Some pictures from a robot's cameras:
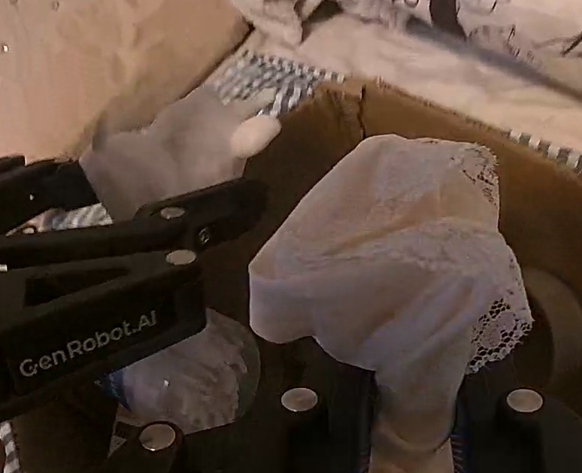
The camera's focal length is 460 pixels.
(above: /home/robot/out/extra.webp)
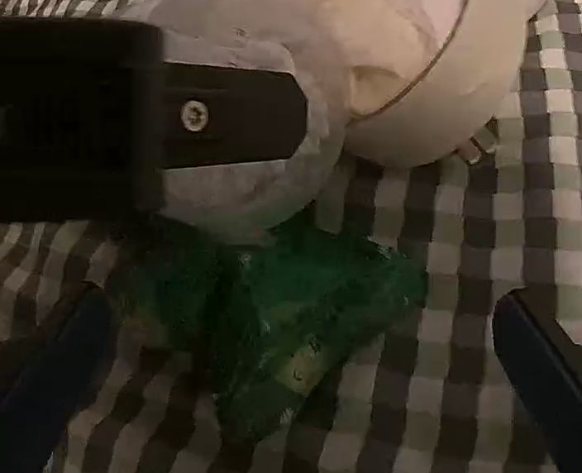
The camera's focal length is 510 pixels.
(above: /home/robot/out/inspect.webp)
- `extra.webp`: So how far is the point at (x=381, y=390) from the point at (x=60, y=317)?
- roughly 6.4 cm
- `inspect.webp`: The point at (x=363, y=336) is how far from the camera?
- roughly 13.5 cm
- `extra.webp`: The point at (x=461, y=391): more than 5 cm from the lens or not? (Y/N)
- Y
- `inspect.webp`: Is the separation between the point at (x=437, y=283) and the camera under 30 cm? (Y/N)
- Y
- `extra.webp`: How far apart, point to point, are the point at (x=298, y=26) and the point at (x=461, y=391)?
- roughly 60.2 cm
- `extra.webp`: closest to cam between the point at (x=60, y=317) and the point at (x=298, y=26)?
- the point at (x=60, y=317)
